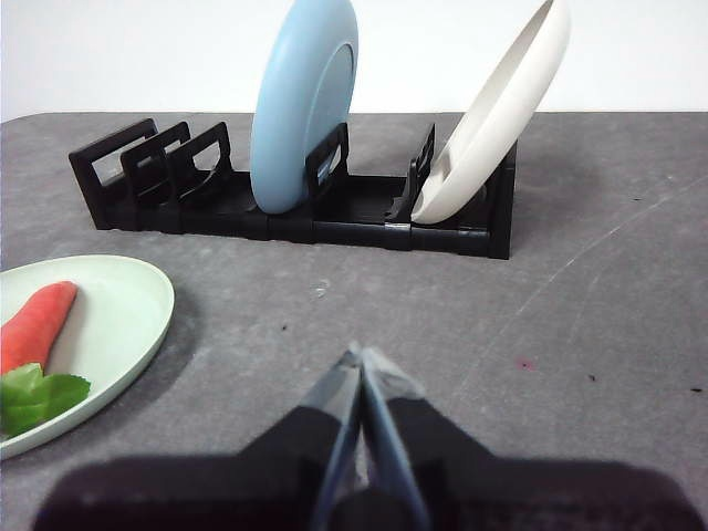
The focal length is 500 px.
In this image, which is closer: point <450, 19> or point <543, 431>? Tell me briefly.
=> Point <450, 19> and point <543, 431> differ in depth, and the closer of them is point <543, 431>.
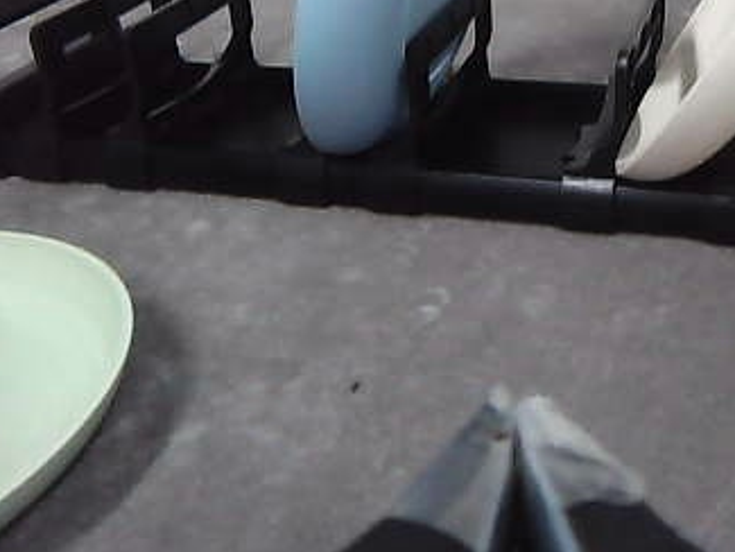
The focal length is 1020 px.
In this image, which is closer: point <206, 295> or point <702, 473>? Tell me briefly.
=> Point <206, 295> and point <702, 473> differ in depth, and the closer of them is point <702, 473>.
